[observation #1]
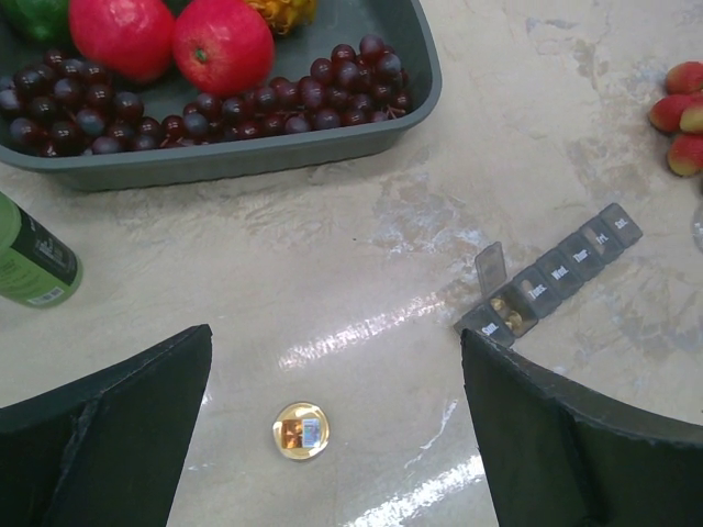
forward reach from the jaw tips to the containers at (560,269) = 15.2 centimeters
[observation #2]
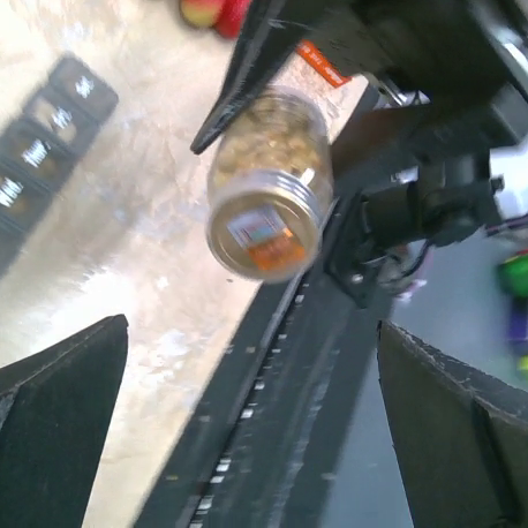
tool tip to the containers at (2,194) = 16.4 centimeters
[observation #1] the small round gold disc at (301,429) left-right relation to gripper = left
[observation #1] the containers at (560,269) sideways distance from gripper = right by 17.7 centimeters
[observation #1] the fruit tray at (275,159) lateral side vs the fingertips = left
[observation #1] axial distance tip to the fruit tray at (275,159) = 21.3 centimeters
